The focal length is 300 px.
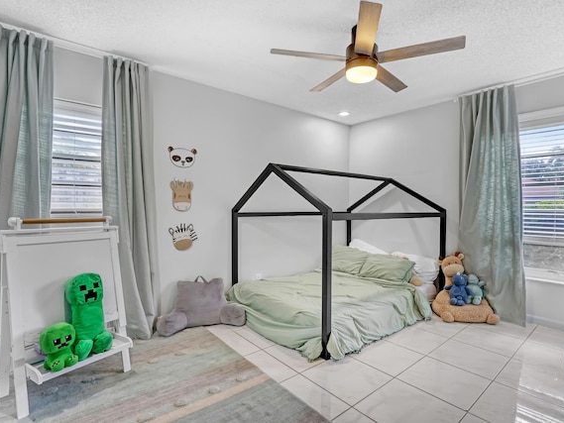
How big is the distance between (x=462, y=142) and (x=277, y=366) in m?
2.96

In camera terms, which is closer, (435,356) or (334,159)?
(435,356)

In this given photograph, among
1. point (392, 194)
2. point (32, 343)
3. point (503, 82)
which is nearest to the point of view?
point (32, 343)

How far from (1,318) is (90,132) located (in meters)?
1.49

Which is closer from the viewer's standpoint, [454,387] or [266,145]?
[454,387]

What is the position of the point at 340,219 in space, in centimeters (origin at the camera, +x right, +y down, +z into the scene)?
(46, 6, 231)

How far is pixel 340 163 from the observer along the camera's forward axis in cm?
448

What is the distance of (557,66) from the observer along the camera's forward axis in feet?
8.34

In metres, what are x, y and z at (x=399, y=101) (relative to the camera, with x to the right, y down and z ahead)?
(1.39, -1.29, 3.47)

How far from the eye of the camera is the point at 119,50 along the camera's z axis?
2.45m

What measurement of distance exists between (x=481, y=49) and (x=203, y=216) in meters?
2.81

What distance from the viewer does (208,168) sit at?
10.3 ft

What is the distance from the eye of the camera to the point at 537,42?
2154 mm

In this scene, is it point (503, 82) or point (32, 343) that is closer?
point (32, 343)

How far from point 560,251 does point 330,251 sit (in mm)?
2316

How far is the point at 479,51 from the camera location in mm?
2304

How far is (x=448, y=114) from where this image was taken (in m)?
3.43

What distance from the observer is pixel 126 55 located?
8.38 feet

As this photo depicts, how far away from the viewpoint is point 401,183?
3903 millimetres

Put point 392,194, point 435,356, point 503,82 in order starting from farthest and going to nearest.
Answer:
point 392,194 → point 503,82 → point 435,356

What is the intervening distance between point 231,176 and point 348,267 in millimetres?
1771

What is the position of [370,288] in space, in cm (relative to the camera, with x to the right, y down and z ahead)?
(90, 79, 303)

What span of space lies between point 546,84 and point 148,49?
359 cm
